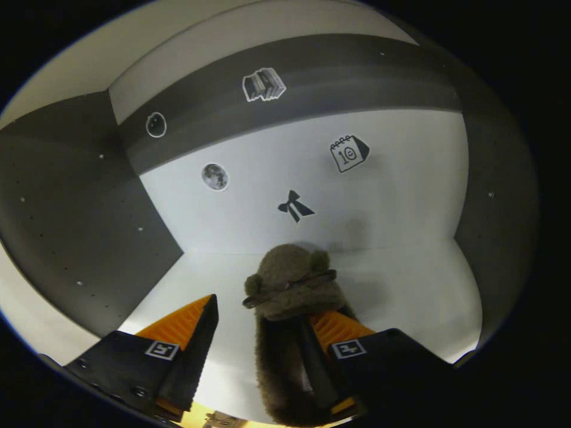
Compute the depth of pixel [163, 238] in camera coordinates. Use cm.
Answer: 30.3 cm.
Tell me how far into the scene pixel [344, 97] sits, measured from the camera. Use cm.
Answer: I'd say 15.2 cm.
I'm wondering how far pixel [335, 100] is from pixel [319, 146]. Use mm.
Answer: The distance is about 62 mm.
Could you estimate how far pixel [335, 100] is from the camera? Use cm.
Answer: 15.6 cm, roughly.
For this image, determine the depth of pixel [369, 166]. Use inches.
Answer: It's about 7.4 in away.
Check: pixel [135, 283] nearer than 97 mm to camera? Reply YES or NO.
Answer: NO.
